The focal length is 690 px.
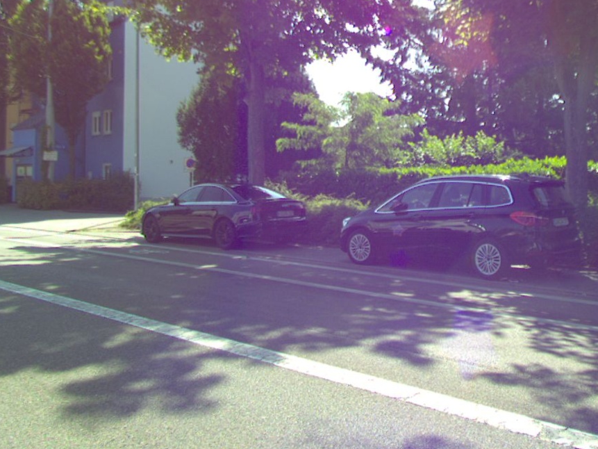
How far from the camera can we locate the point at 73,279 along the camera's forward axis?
1058cm

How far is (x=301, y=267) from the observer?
1253 centimetres

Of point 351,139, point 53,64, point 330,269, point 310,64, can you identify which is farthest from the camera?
point 53,64

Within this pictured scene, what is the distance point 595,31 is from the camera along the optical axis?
11.3 m

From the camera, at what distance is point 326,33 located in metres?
19.2

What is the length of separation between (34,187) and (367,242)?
25985mm

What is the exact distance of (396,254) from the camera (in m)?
12.0

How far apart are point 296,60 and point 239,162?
7.53m

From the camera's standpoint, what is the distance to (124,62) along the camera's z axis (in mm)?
35556

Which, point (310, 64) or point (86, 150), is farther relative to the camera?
point (86, 150)

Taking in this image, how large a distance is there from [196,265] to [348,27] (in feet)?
32.4

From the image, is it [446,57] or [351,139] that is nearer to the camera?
[351,139]

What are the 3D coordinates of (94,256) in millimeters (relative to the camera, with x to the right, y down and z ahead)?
(-3943, 571, 14338)

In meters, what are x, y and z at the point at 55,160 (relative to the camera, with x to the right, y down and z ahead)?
(-11.11, -2.95, 33.61)

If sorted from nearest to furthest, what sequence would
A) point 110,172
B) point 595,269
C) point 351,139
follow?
point 595,269 → point 351,139 → point 110,172

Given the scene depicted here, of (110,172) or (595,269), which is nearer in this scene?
(595,269)

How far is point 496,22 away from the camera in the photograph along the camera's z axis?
12864 mm

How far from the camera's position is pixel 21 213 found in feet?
111

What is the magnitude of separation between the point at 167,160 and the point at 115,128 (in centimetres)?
302

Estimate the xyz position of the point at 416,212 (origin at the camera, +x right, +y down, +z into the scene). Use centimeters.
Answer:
(204, -20, 1181)

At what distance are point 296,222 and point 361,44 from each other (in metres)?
7.16

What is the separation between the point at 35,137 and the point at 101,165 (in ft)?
11.6

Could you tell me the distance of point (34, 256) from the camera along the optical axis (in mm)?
14195
